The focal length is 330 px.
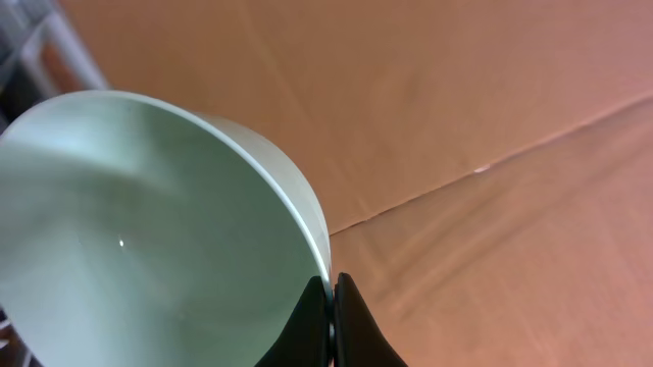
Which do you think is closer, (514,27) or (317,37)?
(514,27)

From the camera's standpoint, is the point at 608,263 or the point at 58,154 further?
the point at 608,263

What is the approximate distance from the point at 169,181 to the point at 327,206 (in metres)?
0.187

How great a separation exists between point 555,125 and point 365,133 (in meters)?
0.139

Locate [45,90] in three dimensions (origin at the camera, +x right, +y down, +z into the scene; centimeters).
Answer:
(-18.8, -6.2, 22.1)

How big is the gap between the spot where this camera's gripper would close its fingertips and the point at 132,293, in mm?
98

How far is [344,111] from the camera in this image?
0.279 m

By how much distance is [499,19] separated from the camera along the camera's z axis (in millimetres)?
226

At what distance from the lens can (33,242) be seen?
0.123 metres

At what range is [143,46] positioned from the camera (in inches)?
12.44

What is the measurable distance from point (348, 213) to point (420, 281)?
93mm

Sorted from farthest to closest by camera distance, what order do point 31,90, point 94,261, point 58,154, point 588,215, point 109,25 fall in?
1. point 109,25
2. point 588,215
3. point 31,90
4. point 94,261
5. point 58,154

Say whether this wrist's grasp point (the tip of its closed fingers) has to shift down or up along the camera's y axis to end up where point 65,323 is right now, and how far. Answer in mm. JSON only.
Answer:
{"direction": "down", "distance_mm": 20}

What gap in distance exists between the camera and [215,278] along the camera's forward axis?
0.150 metres

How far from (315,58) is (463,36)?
113 millimetres

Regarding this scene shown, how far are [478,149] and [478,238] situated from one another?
77 millimetres

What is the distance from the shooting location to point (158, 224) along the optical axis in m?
0.146

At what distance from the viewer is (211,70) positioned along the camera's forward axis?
0.995 feet

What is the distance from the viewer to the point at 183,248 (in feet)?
0.488

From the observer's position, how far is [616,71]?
0.710ft

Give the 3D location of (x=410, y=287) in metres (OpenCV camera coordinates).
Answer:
(0.083, 0.101, 0.313)

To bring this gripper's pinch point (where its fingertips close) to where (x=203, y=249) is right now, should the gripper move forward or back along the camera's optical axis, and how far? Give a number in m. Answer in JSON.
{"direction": "forward", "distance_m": 0.054}

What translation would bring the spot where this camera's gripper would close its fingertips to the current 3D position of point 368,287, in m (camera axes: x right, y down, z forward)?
(0.045, 0.070, 0.232)

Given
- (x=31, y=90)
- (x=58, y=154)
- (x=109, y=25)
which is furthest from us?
(x=109, y=25)

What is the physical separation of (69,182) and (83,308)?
0.051 meters

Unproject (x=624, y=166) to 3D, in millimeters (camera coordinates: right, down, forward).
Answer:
(213, -11, 231)

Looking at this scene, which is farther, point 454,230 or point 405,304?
point 405,304
